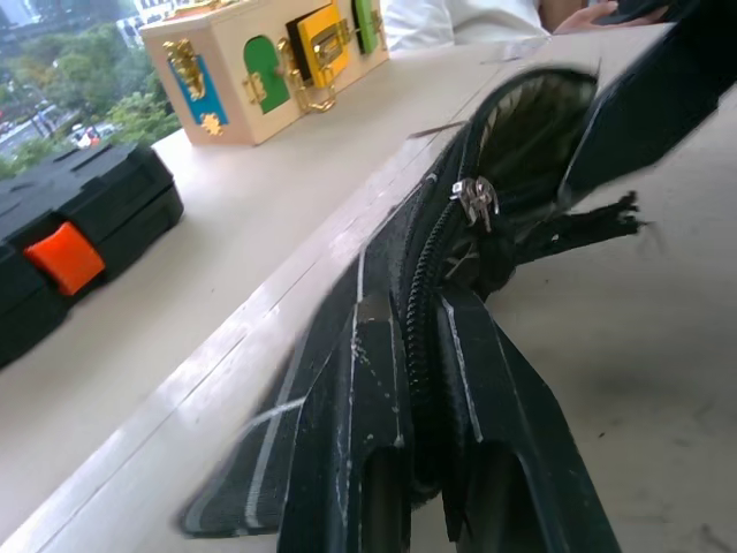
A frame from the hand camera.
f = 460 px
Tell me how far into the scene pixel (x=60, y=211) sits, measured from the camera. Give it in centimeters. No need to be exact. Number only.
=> 27
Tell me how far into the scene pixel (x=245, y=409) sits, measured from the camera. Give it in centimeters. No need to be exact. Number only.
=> 19
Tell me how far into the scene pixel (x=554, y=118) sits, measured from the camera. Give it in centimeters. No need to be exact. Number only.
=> 12
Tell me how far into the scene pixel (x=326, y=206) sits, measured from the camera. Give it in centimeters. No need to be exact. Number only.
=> 31
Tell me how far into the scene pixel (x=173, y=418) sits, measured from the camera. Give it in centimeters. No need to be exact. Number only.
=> 19
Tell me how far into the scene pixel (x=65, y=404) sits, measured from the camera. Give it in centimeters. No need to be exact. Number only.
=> 21
